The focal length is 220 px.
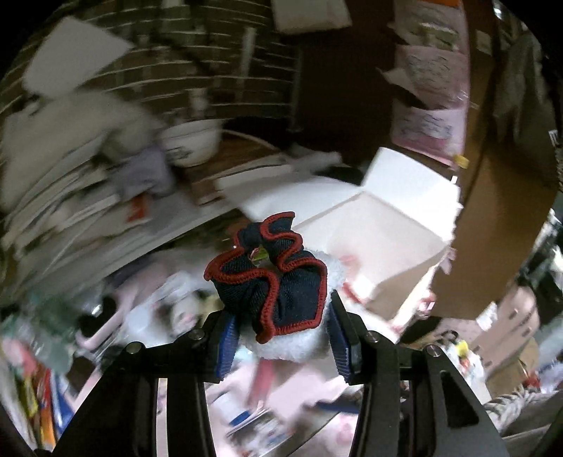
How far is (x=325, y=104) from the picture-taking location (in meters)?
0.584

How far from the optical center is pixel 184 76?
42.1 centimetres

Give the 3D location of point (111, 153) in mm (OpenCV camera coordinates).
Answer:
(-325, -165, 296)

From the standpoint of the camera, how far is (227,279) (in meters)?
0.098

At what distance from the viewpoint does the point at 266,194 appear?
26.5 centimetres

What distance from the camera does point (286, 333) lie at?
0.088 meters

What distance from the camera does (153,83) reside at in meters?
0.380

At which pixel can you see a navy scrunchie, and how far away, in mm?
(277, 277), 106 mm

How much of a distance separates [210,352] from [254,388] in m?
0.196

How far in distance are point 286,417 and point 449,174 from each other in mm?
570

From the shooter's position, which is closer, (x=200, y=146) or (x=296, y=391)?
(x=296, y=391)

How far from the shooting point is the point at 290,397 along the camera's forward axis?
20.5cm

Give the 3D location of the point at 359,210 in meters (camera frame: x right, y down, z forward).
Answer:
(0.114, -0.043, 0.301)

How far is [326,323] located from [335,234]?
0.708 feet

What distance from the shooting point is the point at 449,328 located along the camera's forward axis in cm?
79.7

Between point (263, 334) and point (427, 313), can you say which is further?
point (427, 313)

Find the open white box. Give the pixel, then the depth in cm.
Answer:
(380, 225), 28.9 cm

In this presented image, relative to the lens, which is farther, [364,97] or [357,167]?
[357,167]

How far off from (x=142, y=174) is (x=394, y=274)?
43.2 cm
